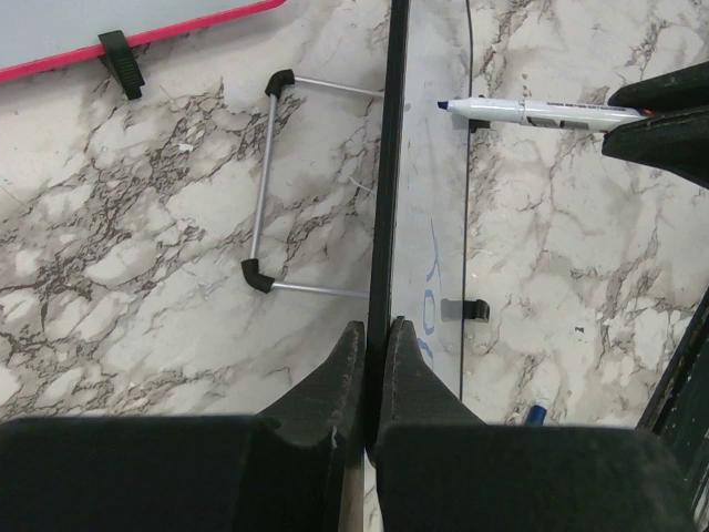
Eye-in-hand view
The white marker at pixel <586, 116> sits 11.5 centimetres from the gripper's fingertips.
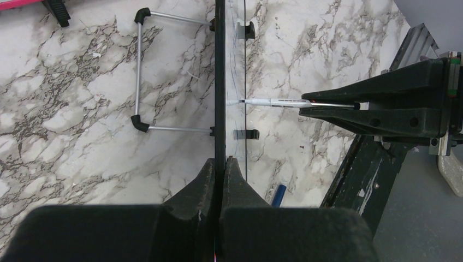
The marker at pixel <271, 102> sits 13.8 centimetres from the gripper's fingertips.
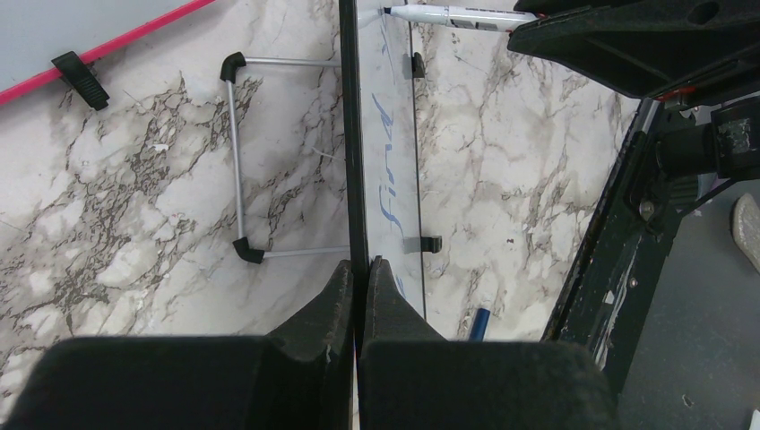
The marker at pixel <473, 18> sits 13.7 centimetres from the gripper's fingertips.
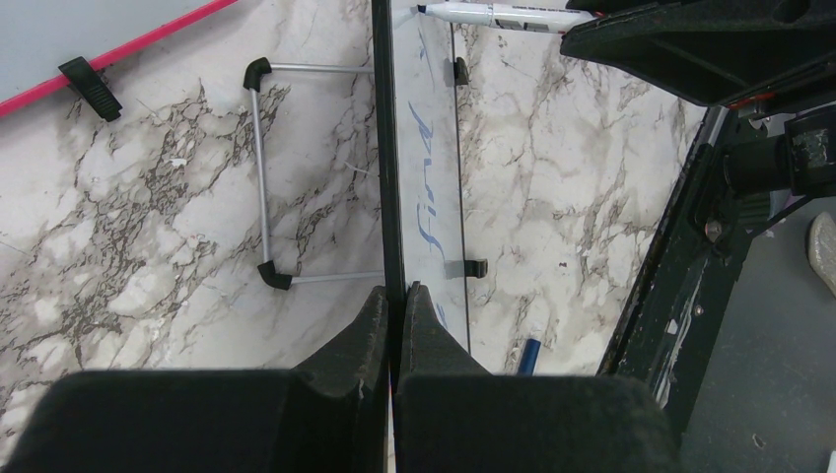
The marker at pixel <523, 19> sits 13.3 centimetres from the gripper's fingertips.
